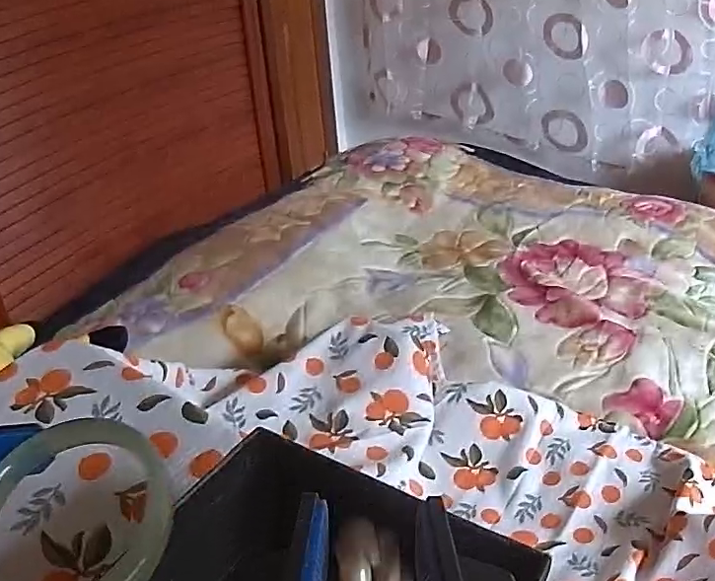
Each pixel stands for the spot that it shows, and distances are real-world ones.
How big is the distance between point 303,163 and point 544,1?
3.077 ft

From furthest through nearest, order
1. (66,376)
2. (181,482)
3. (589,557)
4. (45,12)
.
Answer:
(45,12)
(589,557)
(66,376)
(181,482)

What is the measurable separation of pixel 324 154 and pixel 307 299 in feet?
4.882

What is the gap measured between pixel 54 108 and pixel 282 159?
1.929 ft

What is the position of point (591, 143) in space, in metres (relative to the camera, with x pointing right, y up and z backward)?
(0.746, 0.491, -1.829)

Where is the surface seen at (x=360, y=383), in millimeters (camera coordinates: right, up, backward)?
(3, -95, -621)

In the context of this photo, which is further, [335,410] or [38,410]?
[335,410]

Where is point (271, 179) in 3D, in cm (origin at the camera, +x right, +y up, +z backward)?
(-19.2, 25.3, -135.0)

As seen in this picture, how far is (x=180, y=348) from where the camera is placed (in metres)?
0.787

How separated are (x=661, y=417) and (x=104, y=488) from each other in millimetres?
626

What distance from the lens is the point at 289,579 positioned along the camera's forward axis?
0.087m

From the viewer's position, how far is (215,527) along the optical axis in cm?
22.2

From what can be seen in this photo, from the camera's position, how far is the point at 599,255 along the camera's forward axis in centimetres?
101.1

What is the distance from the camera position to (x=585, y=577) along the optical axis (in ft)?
1.565

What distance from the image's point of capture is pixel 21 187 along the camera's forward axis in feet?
2.757

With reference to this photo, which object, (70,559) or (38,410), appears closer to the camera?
(70,559)

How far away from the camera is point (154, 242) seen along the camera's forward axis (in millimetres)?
1104

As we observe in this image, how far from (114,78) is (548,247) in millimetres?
811

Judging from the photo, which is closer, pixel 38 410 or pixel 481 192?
pixel 38 410

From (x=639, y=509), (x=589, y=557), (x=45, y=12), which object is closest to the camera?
(x=589, y=557)

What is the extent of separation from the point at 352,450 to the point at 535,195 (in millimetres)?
826

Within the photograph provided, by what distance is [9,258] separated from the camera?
2.780 ft

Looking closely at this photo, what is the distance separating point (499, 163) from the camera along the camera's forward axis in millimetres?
1344
